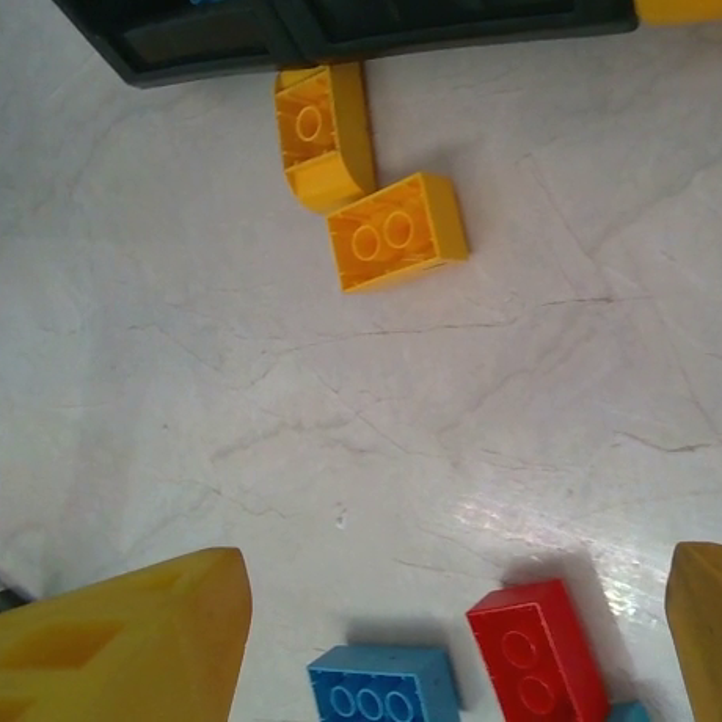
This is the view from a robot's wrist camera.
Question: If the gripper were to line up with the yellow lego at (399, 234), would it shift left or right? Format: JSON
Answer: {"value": "left"}

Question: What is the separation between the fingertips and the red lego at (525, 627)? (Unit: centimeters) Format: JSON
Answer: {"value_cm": 13.5}

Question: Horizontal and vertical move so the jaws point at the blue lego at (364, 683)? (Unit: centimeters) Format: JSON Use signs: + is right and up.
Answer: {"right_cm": -3.6, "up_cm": -16.9}

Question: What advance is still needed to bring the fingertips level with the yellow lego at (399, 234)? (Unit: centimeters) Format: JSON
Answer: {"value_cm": 15.3}

